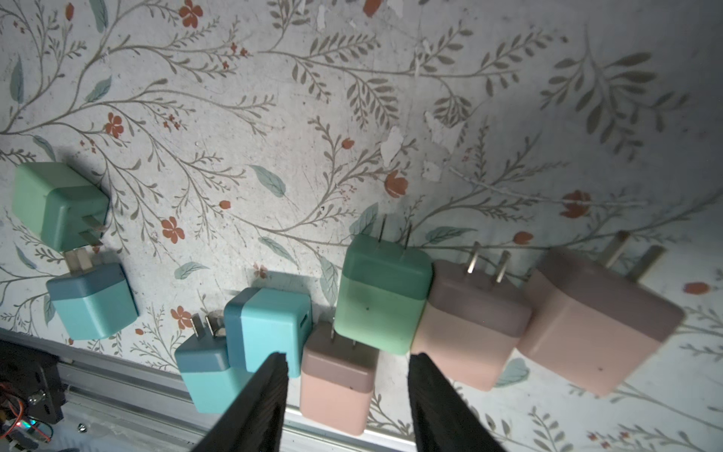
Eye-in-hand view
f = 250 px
From this vantage point, how far off is the pink plug near 337,376? Roughly is fine. Around 5 inches.
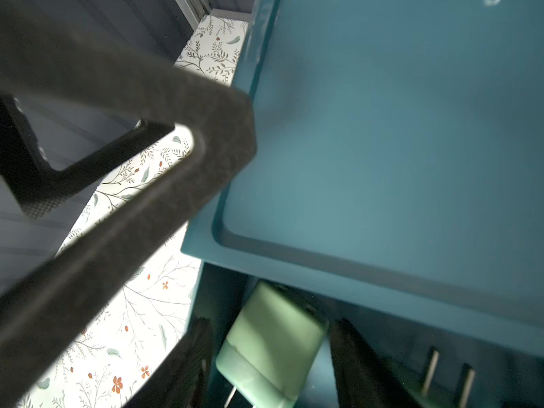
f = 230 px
From this vantage point, how far off is the mint green plug near 271,343? Roughly is fine. Around 4 inches.
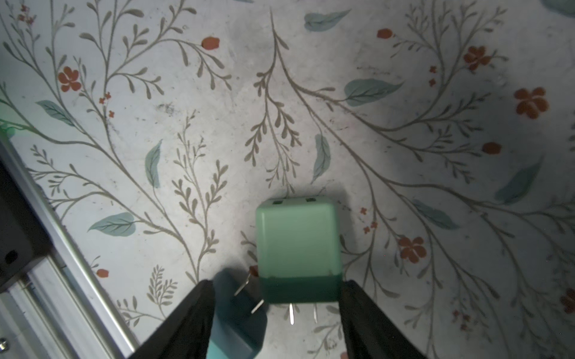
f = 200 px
From this vantage point, how far off is the light blue plug near 236,313? Roughly is fine. Around 4 inches.
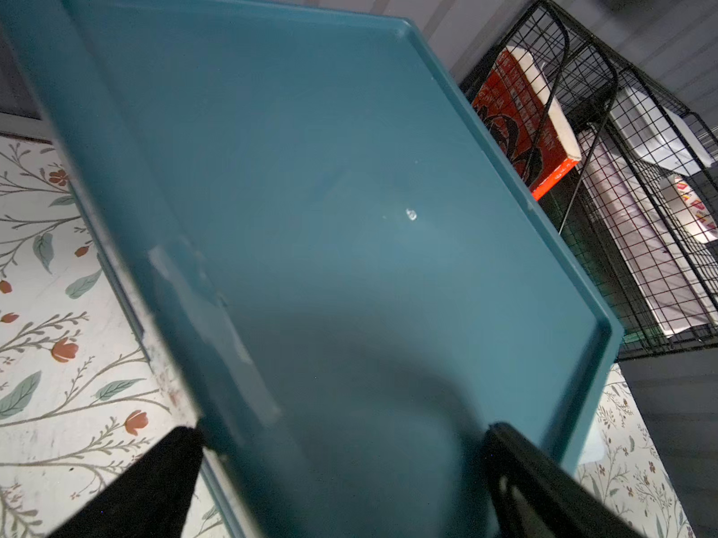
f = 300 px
From this vantage point, how far off is the point at 275,372? Roughly is fine. Around 3 inches.
